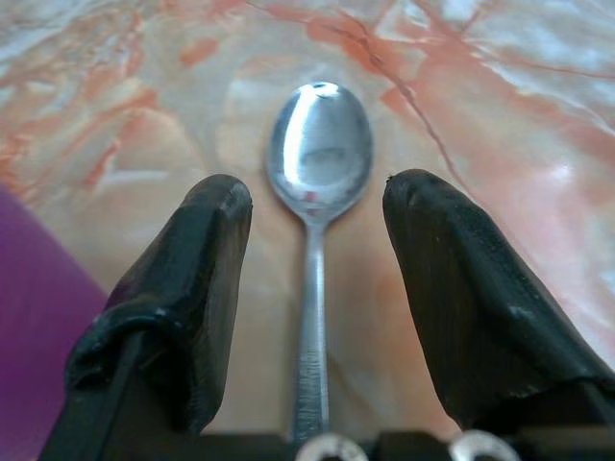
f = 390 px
Of point (79, 68) and the metal spoon located at (319, 153), the more remote from the camera is point (79, 68).
Relative to the camera, point (596, 44) sits at a depth of 6.5 inches.
Point (36, 30) and the metal spoon located at (319, 153) are 8.6 inches apart.
In camera coordinates, point (211, 201) has a depth of 3.1 inches.
The camera sees point (528, 197) at a depth of 4.9 inches.
